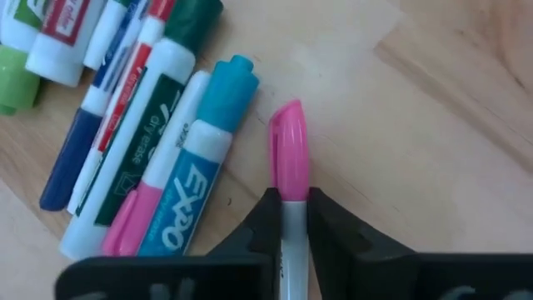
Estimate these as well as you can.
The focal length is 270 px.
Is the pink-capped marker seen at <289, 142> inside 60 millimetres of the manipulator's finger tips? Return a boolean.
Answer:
true
